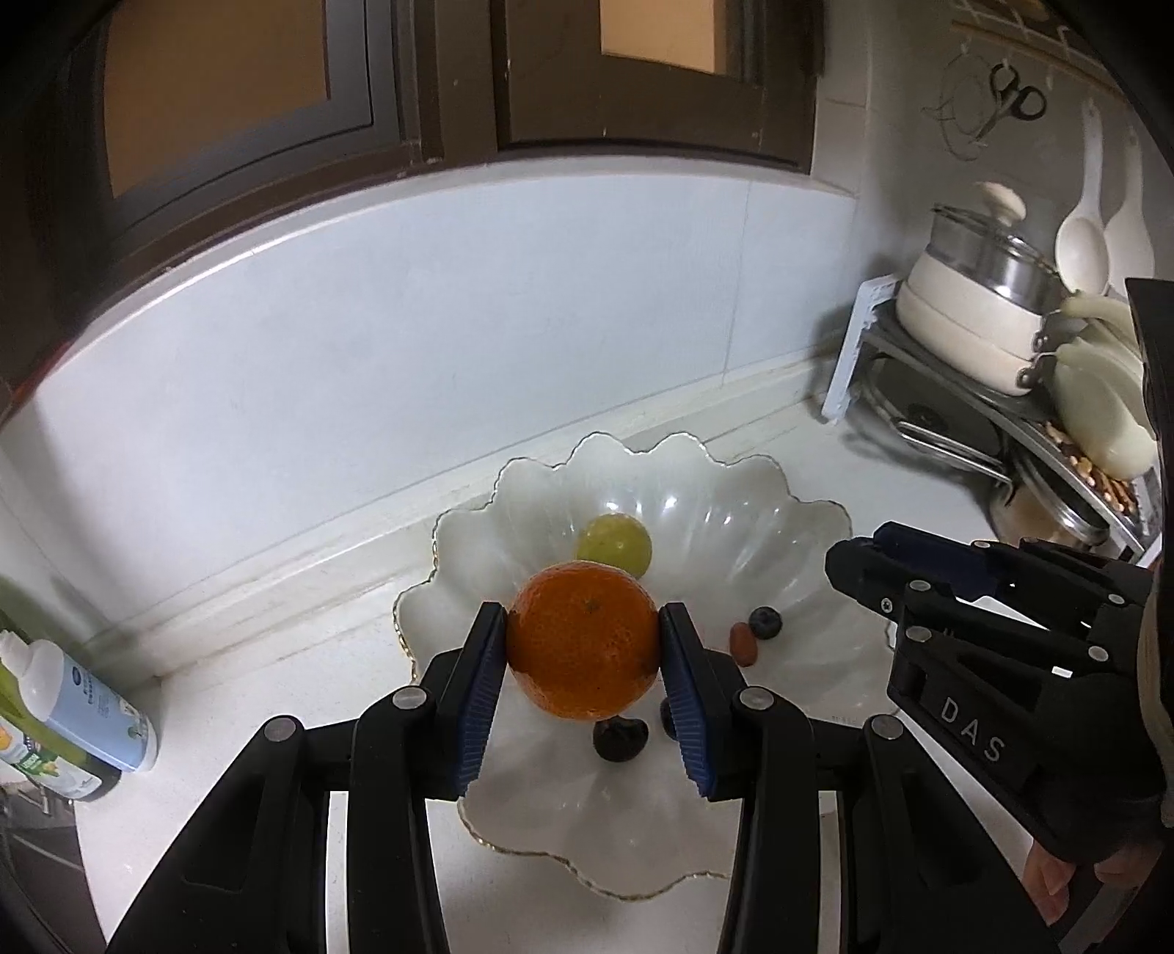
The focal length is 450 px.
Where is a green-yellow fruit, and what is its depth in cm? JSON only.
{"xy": [613, 545], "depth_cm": 27.9}
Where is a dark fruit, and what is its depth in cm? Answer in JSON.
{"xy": [621, 740], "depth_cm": 20.8}
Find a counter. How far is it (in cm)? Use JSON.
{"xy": [243, 682], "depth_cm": 24.4}
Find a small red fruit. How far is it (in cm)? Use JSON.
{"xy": [743, 644], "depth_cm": 25.3}
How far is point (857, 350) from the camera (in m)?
0.361
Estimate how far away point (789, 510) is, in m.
0.283
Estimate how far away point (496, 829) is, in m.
0.149
